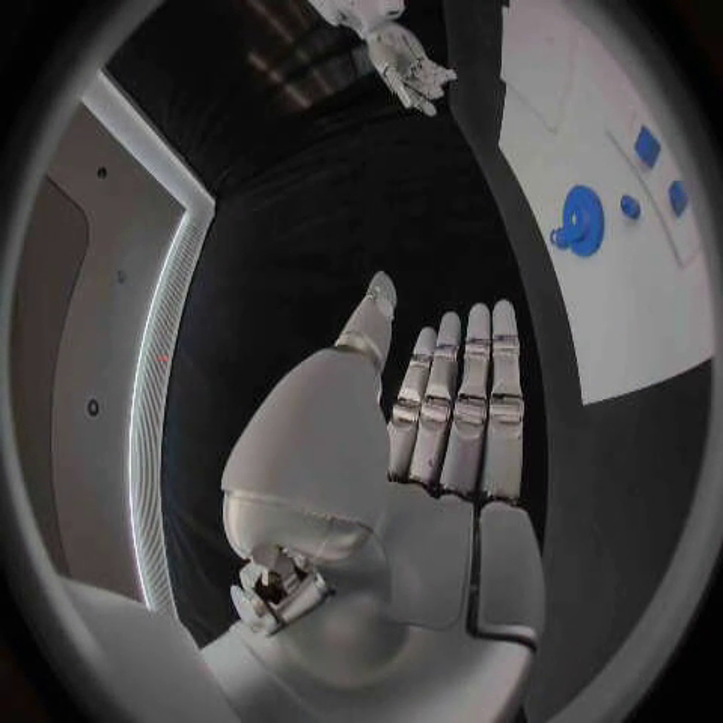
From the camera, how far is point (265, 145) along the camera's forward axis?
1040 mm

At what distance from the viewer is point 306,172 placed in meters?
0.96

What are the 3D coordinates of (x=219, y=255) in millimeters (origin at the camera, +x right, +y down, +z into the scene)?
(-999, -578, 1135)

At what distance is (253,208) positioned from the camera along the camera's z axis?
1.09 m

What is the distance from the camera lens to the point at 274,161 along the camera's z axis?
44.93 inches

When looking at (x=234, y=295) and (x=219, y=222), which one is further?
(x=219, y=222)

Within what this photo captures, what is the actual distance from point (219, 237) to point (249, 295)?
31.30 inches

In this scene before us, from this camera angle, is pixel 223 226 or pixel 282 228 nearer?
pixel 282 228

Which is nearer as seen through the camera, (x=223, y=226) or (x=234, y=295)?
(x=234, y=295)

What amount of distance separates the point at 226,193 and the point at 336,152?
3.899ft

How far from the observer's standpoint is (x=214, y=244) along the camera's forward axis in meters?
1.22

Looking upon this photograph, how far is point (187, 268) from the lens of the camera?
116.2 cm

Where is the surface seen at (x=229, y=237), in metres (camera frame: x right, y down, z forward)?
(-0.923, -0.675, 1.133)

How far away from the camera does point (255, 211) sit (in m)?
1.07

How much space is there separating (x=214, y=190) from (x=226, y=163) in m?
0.33

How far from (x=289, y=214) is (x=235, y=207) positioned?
0.75 metres

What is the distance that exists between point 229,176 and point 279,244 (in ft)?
3.58

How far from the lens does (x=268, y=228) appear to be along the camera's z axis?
964 mm

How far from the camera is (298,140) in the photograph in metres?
1.02

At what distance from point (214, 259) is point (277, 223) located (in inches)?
24.81

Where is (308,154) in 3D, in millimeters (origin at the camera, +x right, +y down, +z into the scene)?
(-352, -1027, 1007)
